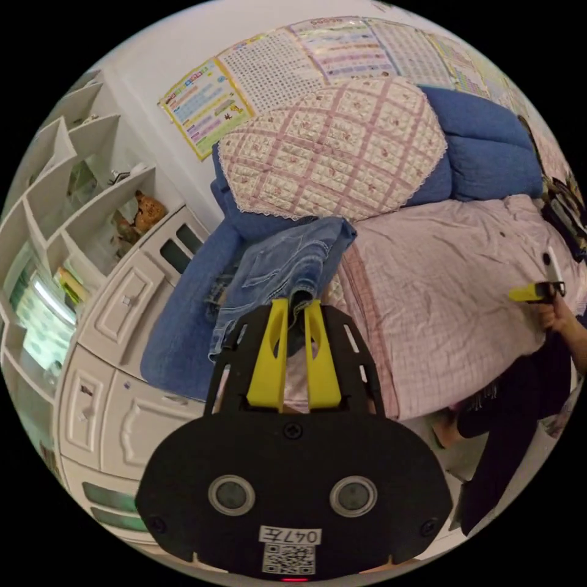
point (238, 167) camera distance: 79.1cm
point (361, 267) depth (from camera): 71.4cm
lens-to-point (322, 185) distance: 76.3cm
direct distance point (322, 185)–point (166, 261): 122.6cm
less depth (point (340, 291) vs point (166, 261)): point (340, 291)
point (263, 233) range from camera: 99.0cm
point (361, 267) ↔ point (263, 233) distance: 61.4cm
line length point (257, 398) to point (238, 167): 111.8cm
